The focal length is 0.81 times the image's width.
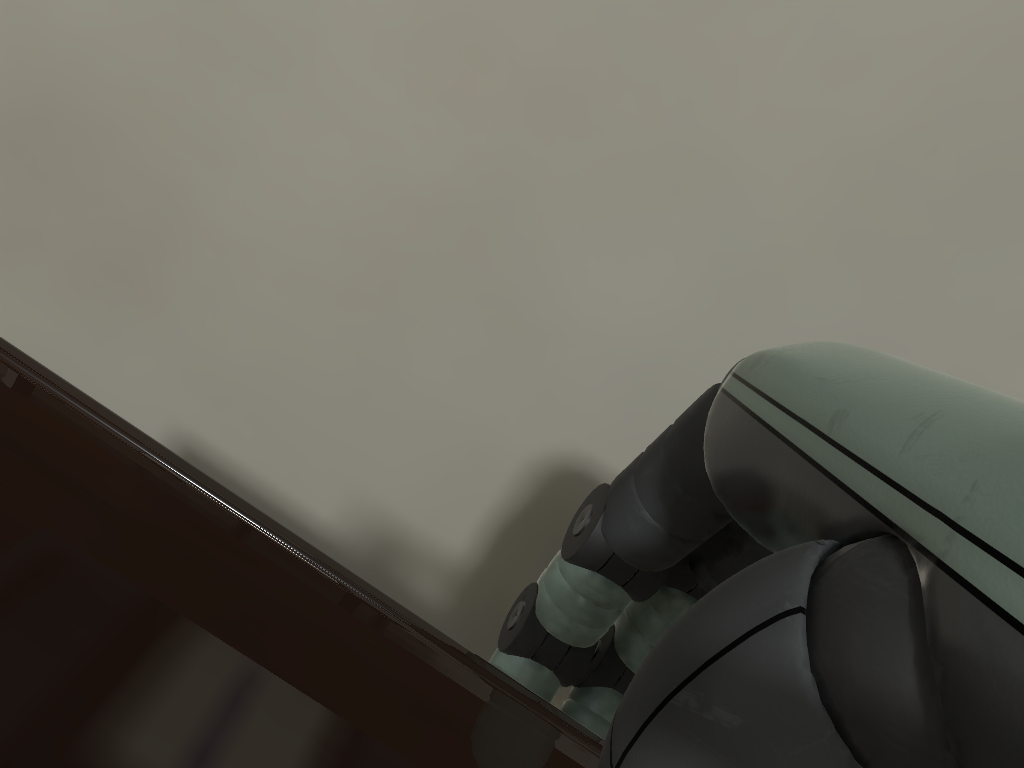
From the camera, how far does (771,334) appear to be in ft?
1.11

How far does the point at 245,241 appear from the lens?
1.185 feet

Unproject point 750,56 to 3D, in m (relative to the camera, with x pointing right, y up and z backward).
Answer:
(0.084, 0.116, -0.297)

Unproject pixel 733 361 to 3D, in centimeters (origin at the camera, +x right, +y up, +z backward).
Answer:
(9.1, 0.9, -34.5)

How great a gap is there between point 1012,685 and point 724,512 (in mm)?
95

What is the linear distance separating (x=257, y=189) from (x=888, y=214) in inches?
9.84

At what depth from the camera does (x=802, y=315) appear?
0.33 metres

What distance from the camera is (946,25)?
282 millimetres

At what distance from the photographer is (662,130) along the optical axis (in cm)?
31.2

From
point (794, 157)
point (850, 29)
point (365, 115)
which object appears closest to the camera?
point (850, 29)

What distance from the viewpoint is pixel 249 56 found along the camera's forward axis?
12.92 inches

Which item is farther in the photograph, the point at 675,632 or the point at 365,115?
the point at 365,115

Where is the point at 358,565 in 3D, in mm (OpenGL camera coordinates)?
(-78, -92, -425)

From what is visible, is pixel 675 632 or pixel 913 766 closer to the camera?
pixel 913 766

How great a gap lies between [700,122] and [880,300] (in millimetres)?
98

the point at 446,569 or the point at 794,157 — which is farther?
the point at 446,569

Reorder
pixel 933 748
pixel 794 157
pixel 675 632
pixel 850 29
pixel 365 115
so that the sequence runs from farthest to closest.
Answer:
pixel 365 115, pixel 794 157, pixel 850 29, pixel 675 632, pixel 933 748

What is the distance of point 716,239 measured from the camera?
325 millimetres

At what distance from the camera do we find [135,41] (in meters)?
0.33

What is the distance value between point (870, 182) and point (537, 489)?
189mm

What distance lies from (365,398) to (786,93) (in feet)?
0.71

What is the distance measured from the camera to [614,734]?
0.348ft

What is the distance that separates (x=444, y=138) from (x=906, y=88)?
168 millimetres
